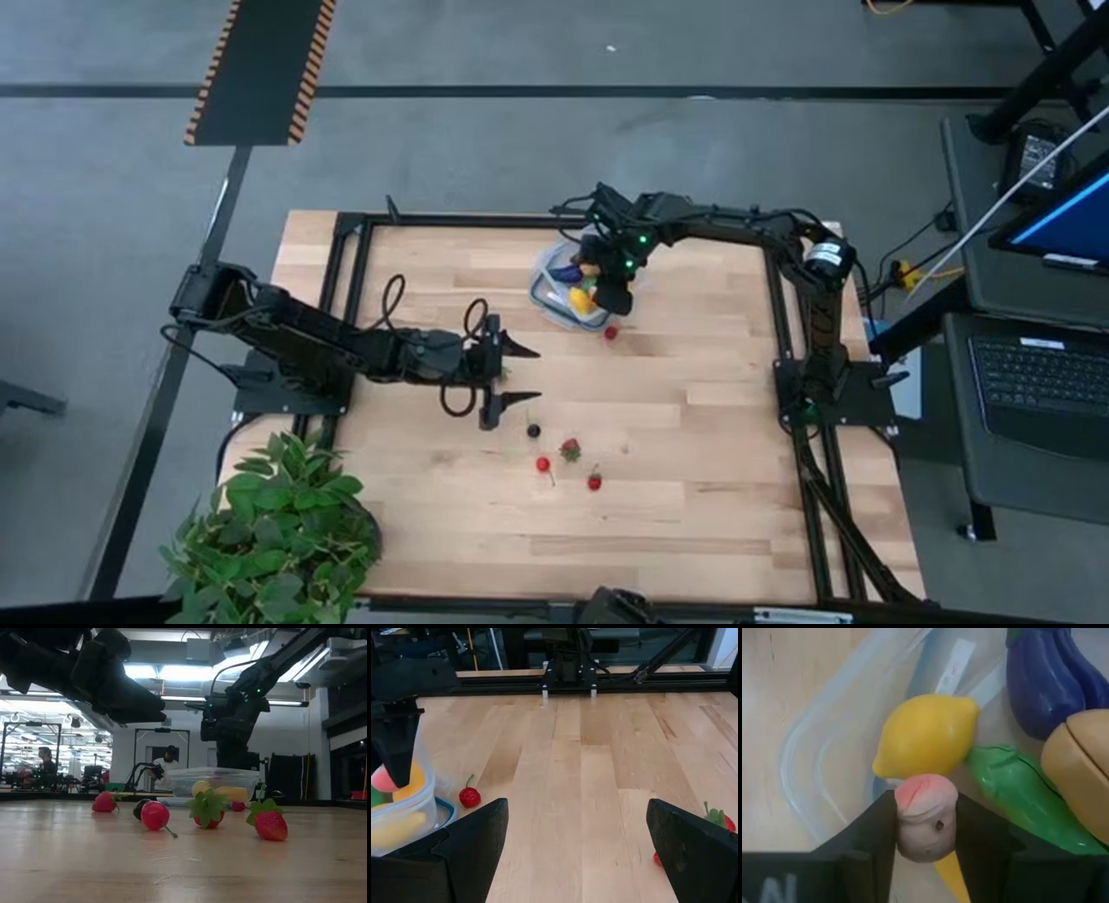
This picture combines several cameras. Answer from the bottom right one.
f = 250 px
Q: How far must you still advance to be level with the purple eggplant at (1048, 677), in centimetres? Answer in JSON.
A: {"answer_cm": 1.9}
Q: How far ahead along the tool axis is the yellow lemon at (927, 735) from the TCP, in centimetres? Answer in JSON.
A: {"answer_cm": 1.8}
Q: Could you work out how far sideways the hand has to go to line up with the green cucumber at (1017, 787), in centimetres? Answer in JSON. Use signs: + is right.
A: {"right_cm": 4.5}
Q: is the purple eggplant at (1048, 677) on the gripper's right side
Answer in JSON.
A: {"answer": true}
